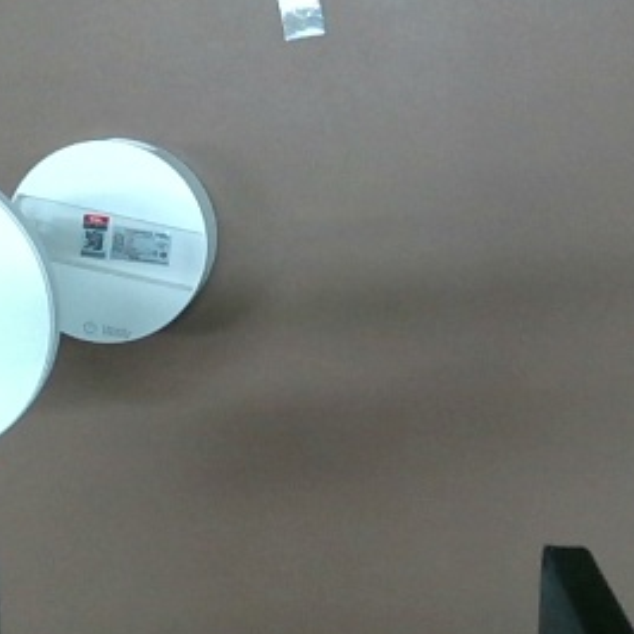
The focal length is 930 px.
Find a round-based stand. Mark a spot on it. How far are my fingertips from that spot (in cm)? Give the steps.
Where the fingertips would meet: pixel (271, 566), depth: about 16.4 cm
Round-based stand: pixel (117, 213), depth: about 52.5 cm
Ahead = object depth - fingertip depth = 52.5 - 16.4 = 36.1 cm
Right of the fingertips: about -11.0 cm
Down from the fingertips: about -6.5 cm
Straight-line distance = sqrt(ahead^2 + right^2 + down^2) = sqrt(36.1^2 + (-11.0)^2 + (-6.5)^2) = 38.3 cm
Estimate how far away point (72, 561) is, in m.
0.584
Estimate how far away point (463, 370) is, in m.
0.563
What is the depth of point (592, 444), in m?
0.567
